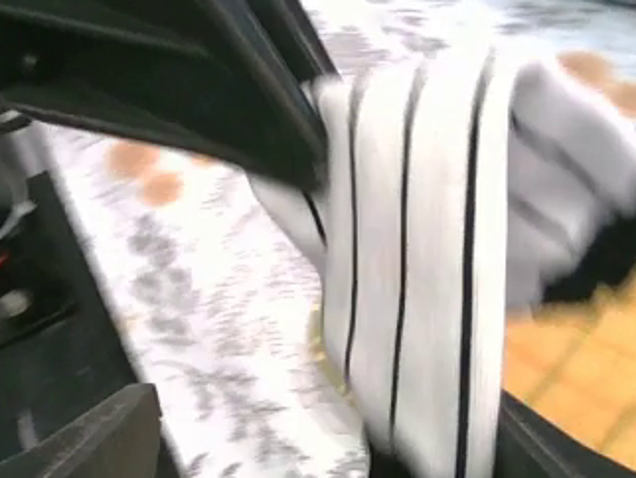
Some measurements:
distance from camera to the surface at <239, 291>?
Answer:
46.9 centimetres
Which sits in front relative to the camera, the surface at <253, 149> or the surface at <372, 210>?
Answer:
The surface at <372, 210>
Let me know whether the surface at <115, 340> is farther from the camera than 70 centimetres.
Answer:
No
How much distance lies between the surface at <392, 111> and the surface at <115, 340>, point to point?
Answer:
36.5 centimetres
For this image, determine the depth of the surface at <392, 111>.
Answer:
14.1 centimetres
